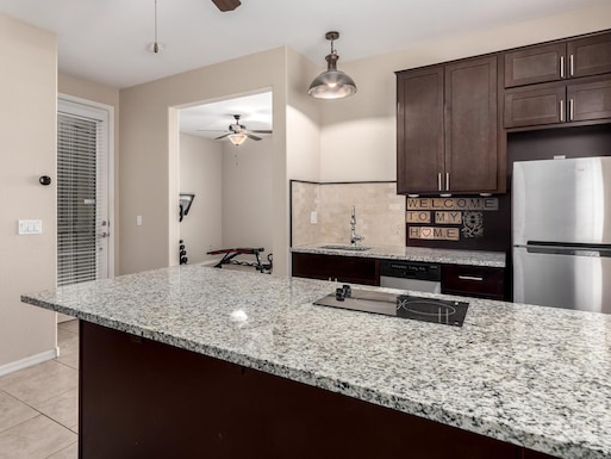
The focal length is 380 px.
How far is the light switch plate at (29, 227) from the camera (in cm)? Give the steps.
Edges: (17, 227), (42, 226)
Actual size ≈ 19.9 cm
Size in the image = sqrt((42 - 17)^2 + (227 - 226)^2) = 25 px
Depth = focal length * actual size / size in the image = 380 * 19.9 / 25 = 302.5 cm
